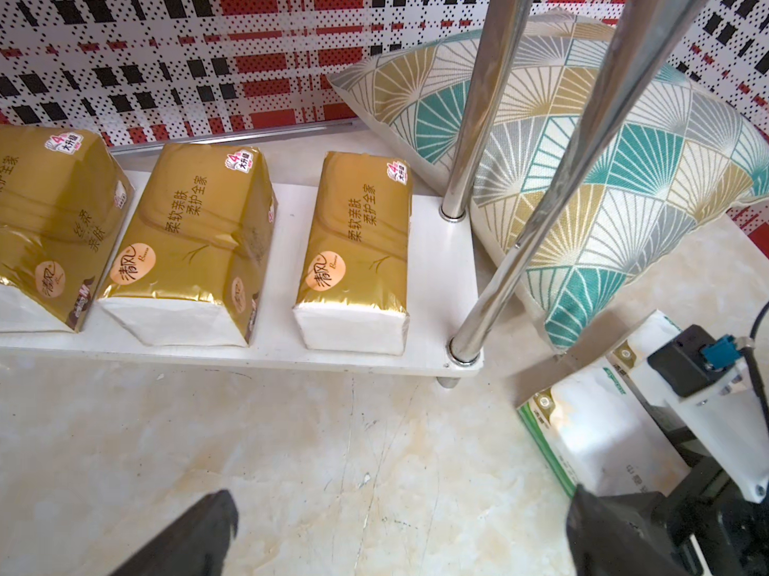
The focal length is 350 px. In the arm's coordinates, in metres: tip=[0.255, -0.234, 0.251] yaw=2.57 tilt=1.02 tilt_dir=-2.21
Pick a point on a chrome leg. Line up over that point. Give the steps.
Chrome leg: pixel (654, 22)
Where the gripper would land: (362, 531)
Error right in the image ≈ 0.070 m
Error up in the image ≈ 0.114 m
Image right, in the arm's axes = (cos(yaw), sin(yaw)) = (cos(2.57), sin(2.57)) = (-0.841, 0.541)
Image up, in the arm's axes = (-sin(yaw), cos(yaw)) = (-0.541, -0.841)
Move = error right × image right + error up × image up = 0.070 × (-0.841, 0.541) + 0.114 × (-0.541, -0.841) = (-0.121, -0.058) m
Goal = tip + move = (0.255, -0.234) + (-0.121, -0.058) = (0.134, -0.292) m
Distance to move = √((-0.121)² + (-0.058)²) = 0.134 m
Lined up before the move (within 0.02 m)? 0.134 ≥ 0.02, so no
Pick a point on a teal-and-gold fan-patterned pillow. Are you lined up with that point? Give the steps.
Teal-and-gold fan-patterned pillow: pixel (689, 162)
Where the gripper would land: (362, 531)
Error right in the image ≈ 0.301 m
Error up in the image ≈ 0.289 m
Image right, in the arm's axes = (cos(yaw), sin(yaw)) = (cos(2.57), sin(2.57)) = (-0.841, 0.541)
Image up, in the arm's axes = (-sin(yaw), cos(yaw)) = (-0.541, -0.841)
Move = error right × image right + error up × image up = 0.301 × (-0.841, 0.541) + 0.289 × (-0.541, -0.841) = (-0.409, -0.080) m
Goal = tip + move = (0.255, -0.234) + (-0.409, -0.080) = (-0.154, -0.314) m
Distance to move = √((-0.409)² + (-0.080)²) = 0.417 m
Lined up (within 0.02 m)? 0.417 ≥ 0.02, so no
